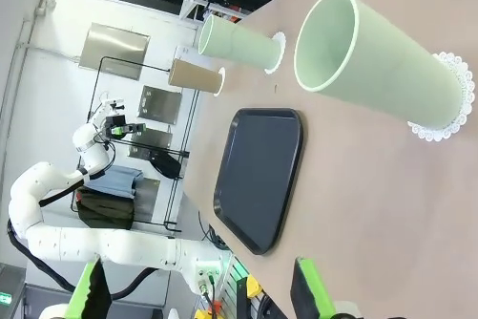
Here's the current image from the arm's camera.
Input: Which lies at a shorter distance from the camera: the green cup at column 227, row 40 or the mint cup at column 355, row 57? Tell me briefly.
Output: The mint cup, it seems.
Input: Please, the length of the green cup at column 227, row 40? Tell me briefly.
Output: Around 0.173 metres, longest side.
